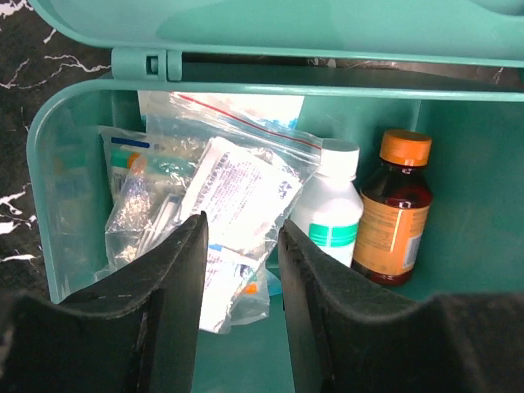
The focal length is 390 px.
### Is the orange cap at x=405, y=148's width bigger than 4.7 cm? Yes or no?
No.

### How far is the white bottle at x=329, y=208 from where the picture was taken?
In this image, the depth of the white bottle at x=329, y=208 is roughly 23.5 cm.

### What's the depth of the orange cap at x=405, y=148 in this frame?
The orange cap at x=405, y=148 is at a depth of 23.9 cm.

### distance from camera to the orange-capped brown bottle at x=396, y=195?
The camera is separated from the orange-capped brown bottle at x=396, y=195 by 24.4 cm.

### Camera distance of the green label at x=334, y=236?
In this image, the depth of the green label at x=334, y=236 is roughly 23.8 cm.

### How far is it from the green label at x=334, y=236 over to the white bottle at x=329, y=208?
The estimated distance from the white bottle at x=329, y=208 to the green label at x=334, y=236 is 1.8 cm.

